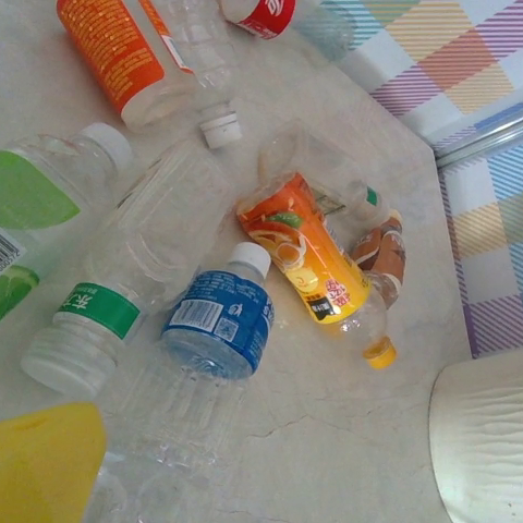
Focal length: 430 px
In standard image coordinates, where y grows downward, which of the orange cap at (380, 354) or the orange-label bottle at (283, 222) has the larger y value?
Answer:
the orange cap
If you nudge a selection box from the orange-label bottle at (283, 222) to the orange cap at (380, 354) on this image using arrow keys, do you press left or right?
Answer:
right
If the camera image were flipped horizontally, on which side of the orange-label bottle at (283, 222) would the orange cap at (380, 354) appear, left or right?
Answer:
left
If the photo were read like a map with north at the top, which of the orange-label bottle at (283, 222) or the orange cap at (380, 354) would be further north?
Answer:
the orange-label bottle
